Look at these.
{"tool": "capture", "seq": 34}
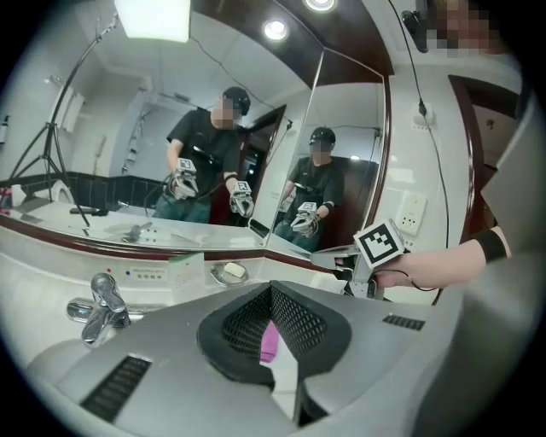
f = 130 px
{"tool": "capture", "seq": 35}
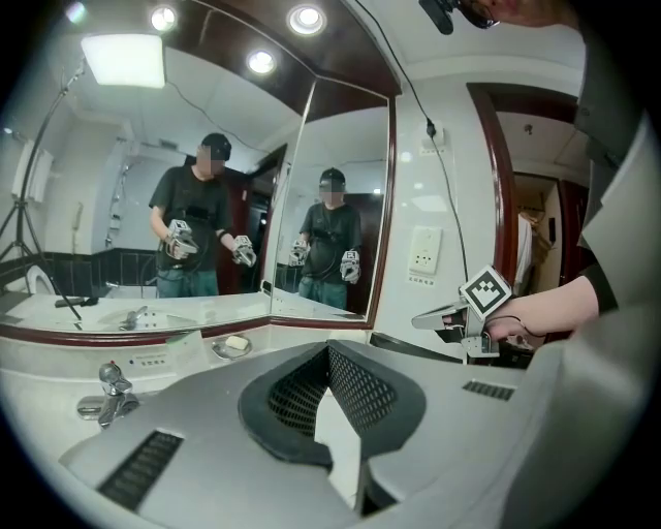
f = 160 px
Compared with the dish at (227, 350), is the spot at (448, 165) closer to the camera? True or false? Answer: False
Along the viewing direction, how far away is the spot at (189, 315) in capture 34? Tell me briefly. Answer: Roughly 2.0 inches.
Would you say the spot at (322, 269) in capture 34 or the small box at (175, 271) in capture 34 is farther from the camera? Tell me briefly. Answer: The spot at (322, 269) in capture 34, by depth.
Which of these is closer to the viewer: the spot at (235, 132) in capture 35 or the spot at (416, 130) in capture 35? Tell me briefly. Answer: The spot at (416, 130) in capture 35 is closest.
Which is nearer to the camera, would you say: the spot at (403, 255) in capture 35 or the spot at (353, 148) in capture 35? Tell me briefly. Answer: The spot at (403, 255) in capture 35 is nearer.
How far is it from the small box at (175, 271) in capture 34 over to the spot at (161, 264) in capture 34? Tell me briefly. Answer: About 2.9 inches.
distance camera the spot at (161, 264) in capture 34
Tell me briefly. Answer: About 10.1 inches from the camera.
